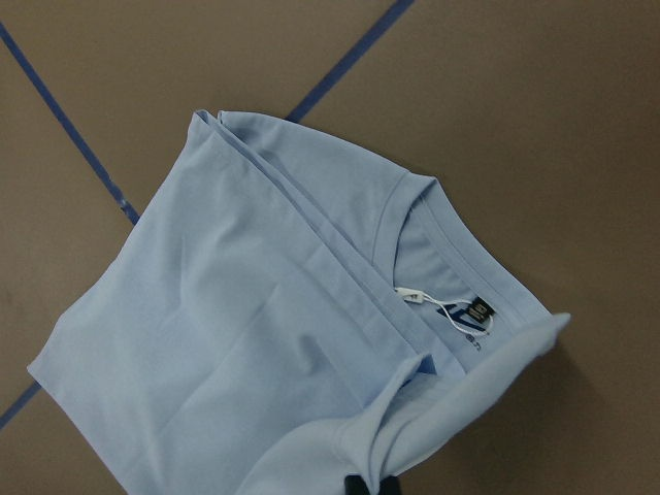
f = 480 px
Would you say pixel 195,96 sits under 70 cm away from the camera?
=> yep
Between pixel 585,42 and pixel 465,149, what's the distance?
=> roughly 9.3 cm
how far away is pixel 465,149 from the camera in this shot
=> roughly 31.9 cm
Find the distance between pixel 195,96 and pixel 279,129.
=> roughly 8.6 cm
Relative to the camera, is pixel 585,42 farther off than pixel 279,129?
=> nope
